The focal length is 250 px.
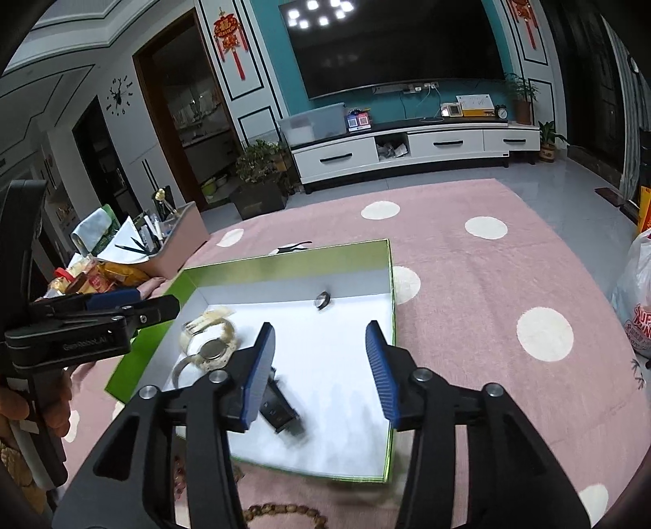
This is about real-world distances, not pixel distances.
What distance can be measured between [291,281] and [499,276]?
0.249 m

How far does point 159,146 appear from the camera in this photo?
2015 mm

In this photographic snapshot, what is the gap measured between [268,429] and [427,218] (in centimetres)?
37.3

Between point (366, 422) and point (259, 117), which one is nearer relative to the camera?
point (366, 422)

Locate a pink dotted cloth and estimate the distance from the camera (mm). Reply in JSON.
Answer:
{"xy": [488, 277], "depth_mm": 249}

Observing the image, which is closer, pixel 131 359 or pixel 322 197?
pixel 131 359

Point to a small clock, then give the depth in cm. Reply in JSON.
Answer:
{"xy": [501, 111], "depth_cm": 132.7}

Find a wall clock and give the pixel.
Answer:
(119, 97)

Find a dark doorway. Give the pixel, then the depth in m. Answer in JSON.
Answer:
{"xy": [187, 106], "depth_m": 3.101}

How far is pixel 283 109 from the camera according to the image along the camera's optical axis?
174.8cm

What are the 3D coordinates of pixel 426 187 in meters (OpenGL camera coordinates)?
(0.212, 0.156, -0.461)

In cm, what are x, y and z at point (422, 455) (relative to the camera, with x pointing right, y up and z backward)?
(2.5, -4.8, -4.5)

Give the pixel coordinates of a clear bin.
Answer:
(313,121)

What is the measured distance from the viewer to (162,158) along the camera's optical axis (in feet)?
6.904

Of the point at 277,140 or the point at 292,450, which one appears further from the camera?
the point at 277,140

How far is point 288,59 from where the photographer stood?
1.476 m

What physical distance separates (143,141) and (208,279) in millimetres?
2805

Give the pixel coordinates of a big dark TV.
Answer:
(396, 49)

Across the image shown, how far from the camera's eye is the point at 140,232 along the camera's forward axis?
0.495 meters

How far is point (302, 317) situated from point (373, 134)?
162.6 centimetres

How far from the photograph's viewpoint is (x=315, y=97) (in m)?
1.637

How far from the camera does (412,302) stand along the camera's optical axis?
0.852 feet

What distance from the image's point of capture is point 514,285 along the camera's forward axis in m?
0.225
